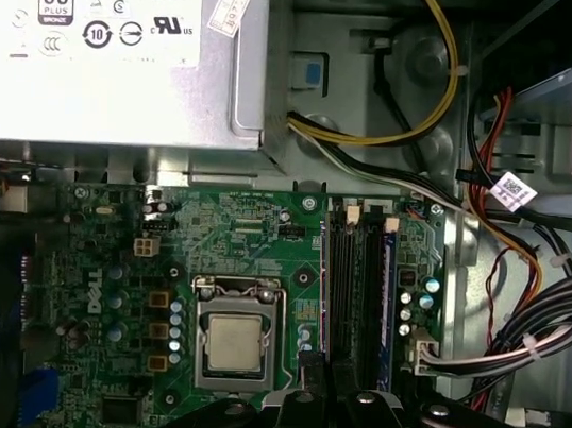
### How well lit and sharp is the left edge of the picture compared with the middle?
The left edge is darker and blurrier than the middle.

### Measure the processor socket seen at (235, 341) to the silver power supply seen at (102, 39), straight line. (Unit: mm)
Looks like 181 mm.

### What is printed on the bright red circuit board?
The board is green, not red; it says DELL.

### So is the processor socket seen at (235, 341) further from the camera than 100 mm, would you say?
Yes

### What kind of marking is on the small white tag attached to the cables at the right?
A square black-and-white code

### What's the depth of the thin blue strip seen at (388, 294) in this frame in mm?
The thin blue strip seen at (388, 294) sits about 227 mm away.

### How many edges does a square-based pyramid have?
Eight

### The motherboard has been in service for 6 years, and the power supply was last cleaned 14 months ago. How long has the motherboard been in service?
6 years

### What is the depth value of the silver power supply seen at (102, 39) in mm?
Around 102 mm.

